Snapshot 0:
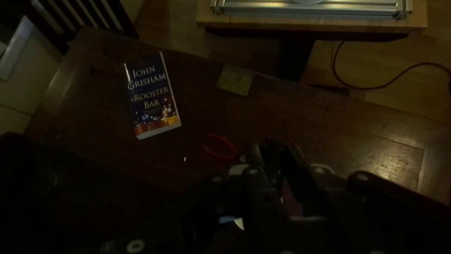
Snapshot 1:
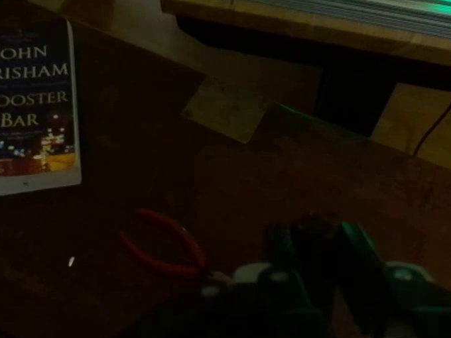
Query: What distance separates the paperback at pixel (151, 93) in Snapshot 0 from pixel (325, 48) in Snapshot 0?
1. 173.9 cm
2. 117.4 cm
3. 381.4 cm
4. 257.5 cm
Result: 2.
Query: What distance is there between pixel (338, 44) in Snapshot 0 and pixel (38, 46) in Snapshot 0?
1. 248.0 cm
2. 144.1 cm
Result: 2.
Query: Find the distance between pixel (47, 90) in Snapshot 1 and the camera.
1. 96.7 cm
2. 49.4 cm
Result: 2.
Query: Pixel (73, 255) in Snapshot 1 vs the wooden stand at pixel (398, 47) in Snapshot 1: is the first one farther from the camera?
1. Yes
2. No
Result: 2.
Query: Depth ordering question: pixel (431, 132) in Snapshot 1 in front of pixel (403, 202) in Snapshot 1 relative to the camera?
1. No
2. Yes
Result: 1.
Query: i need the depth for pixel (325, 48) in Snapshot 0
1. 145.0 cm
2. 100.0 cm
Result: 1.
